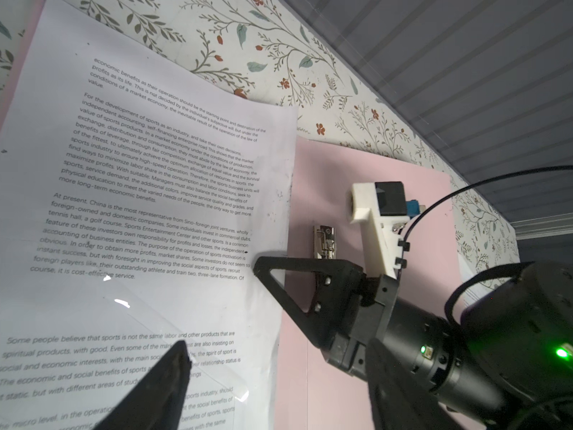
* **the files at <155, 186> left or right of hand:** Left.
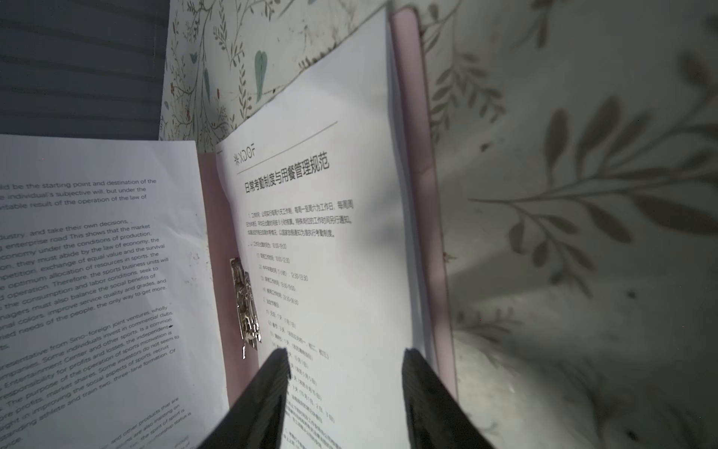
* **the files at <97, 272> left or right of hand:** Left.
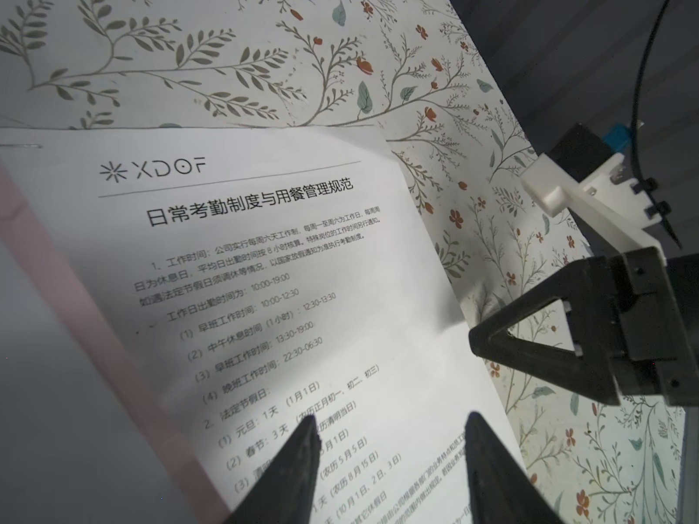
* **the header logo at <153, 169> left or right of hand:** Left.
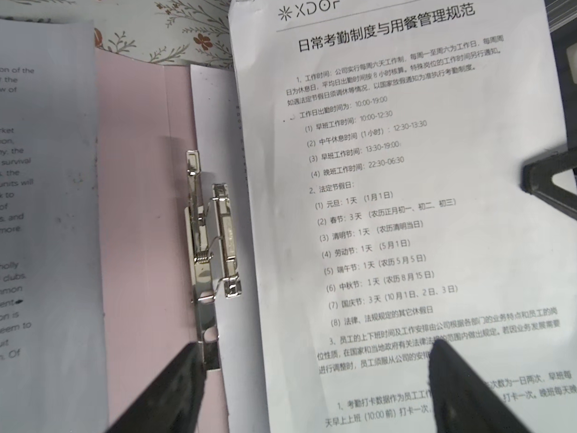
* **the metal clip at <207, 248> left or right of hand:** Left.
